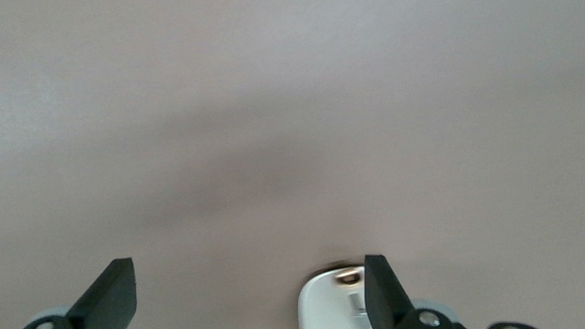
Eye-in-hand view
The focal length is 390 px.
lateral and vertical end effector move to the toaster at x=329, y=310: Right 78mm, down 204mm
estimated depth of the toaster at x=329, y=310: 470mm
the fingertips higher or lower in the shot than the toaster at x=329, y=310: Higher
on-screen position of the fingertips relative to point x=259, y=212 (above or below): Below
